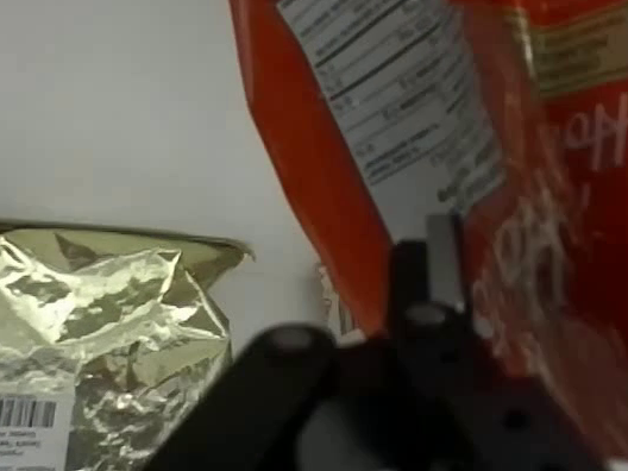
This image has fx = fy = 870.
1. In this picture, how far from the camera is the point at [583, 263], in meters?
around 0.153 meters
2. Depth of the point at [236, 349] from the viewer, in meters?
around 0.504 meters
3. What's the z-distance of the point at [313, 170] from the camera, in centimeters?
around 22.2 centimeters
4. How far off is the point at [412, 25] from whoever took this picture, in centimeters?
around 17.9 centimeters
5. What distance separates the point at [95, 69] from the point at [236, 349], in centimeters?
around 22.8 centimeters
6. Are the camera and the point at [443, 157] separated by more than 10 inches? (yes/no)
no
